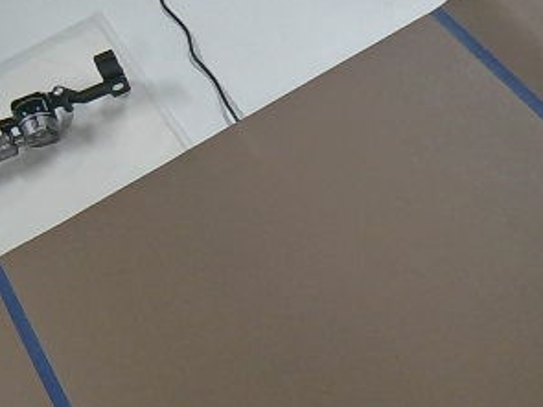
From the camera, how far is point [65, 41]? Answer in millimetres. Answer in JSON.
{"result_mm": 915}
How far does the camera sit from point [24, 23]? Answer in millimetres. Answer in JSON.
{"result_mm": 939}
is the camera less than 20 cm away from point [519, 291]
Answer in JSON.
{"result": false}
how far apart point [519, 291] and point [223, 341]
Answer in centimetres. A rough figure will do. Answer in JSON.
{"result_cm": 20}
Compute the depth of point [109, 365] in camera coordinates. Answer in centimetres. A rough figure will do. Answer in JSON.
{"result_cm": 58}
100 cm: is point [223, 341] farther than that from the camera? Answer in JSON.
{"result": false}
